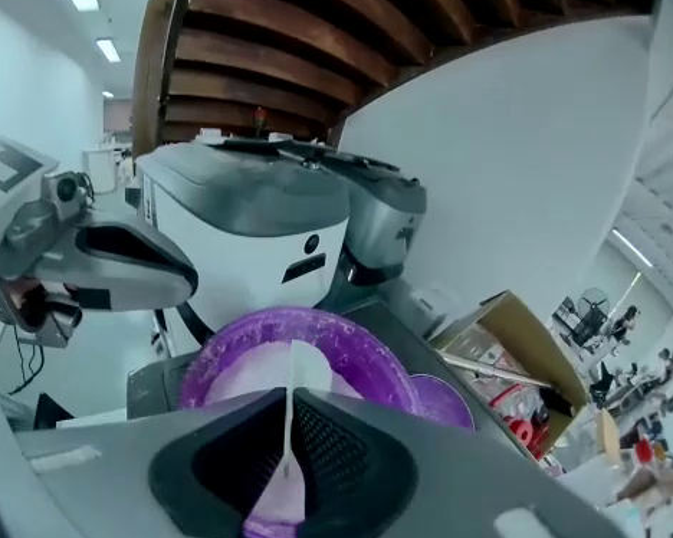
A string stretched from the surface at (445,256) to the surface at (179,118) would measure 1.872 m.
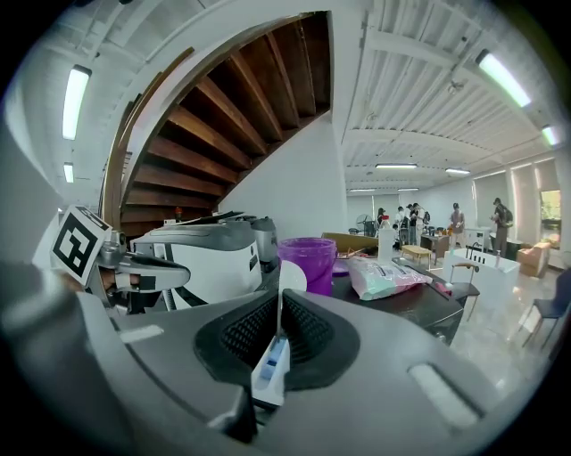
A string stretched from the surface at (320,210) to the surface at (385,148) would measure 2.457 m.
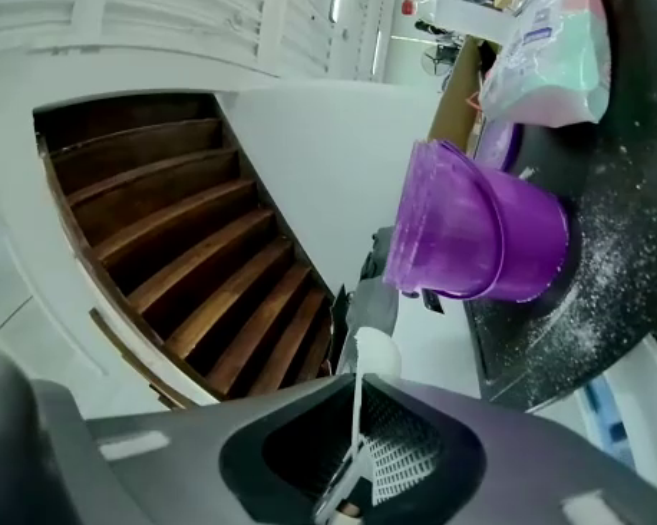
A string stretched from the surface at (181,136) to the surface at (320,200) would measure 1.036 m.
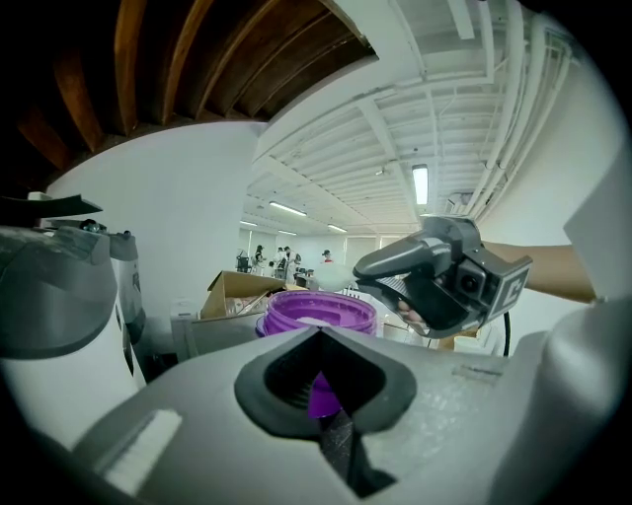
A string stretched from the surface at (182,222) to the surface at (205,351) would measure 1.172 m.
